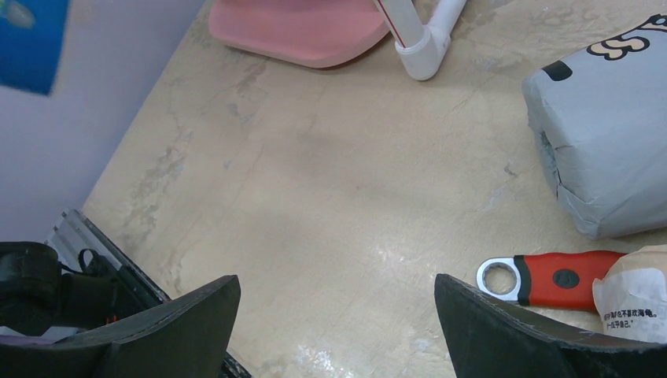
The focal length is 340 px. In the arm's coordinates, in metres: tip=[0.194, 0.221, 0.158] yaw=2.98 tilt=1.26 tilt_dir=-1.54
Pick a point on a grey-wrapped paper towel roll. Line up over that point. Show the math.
Grey-wrapped paper towel roll: at (596, 94)
Where the gripper would land: (433, 316)
Error right in the picture ~ 0.124 m
Error up in the picture ~ 0.085 m
Picture right, in the arm's axes = (cos(yaw), sin(yaw)) = (cos(2.98), sin(2.98)) = (-0.987, 0.161)
Picture up, in the arm's axes = (-sin(yaw), cos(yaw)) = (-0.161, -0.987)
Move = error right * picture right + error up * picture up = 0.124 * (-0.987, 0.161) + 0.085 * (-0.161, -0.987) = (-0.136, -0.064) m
New position = tip + move = (0.194, 0.221) + (-0.136, -0.064) = (0.058, 0.157) m
Distance to move = sqrt((-0.136)**2 + (-0.064)**2) = 0.150 m
Lined up before the move (within 0.02 m)? 0.150 >= 0.02, so no
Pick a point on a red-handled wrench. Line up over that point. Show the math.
Red-handled wrench: at (554, 275)
Where the gripper would land: (433, 316)
Error right in the picture ~ 0.086 m
Error up in the picture ~ 0.017 m
Picture right, in the arm's axes = (cos(yaw), sin(yaw)) = (cos(2.98), sin(2.98)) = (-0.987, 0.161)
Picture up, in the arm's axes = (-sin(yaw), cos(yaw)) = (-0.161, -0.987)
Move = error right * picture right + error up * picture up = 0.086 * (-0.987, 0.161) + 0.017 * (-0.161, -0.987) = (-0.088, -0.003) m
New position = tip + move = (0.194, 0.221) + (-0.088, -0.003) = (0.106, 0.218) m
Distance to move = sqrt((-0.088)**2 + (-0.003)**2) = 0.088 m
Lined up before the move (within 0.02 m)? 0.088 >= 0.02, so no
